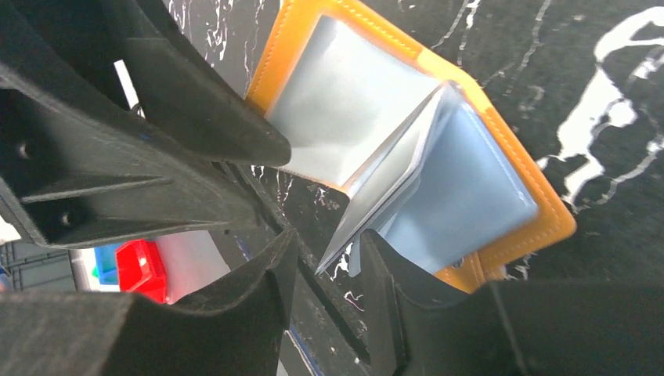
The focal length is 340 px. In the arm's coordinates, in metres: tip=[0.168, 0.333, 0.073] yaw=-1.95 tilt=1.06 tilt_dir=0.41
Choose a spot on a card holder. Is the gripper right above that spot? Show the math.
Card holder: pixel (509, 165)
Where the gripper would land: (414, 211)
Error right in the picture ≈ 0.053 m
Error up in the picture ≈ 0.032 m
Picture right, in the arm's axes = (cos(yaw), sin(yaw)) = (cos(-1.95), sin(-1.95)) = (-0.370, -0.929)
Picture up, in the arm's axes = (-sin(yaw), cos(yaw)) = (0.929, -0.370)
Move = error right × picture right + error up × picture up = 0.053 × (-0.370, -0.929) + 0.032 × (0.929, -0.370) = (0.010, -0.061) m
New position = tip + move = (0.168, 0.333) + (0.010, -0.061) = (0.178, 0.272) m
Distance to move = √(0.010² + (-0.061)²) = 0.062 m
Lined up (within 0.02 m)? 0.062 ≥ 0.02, so no
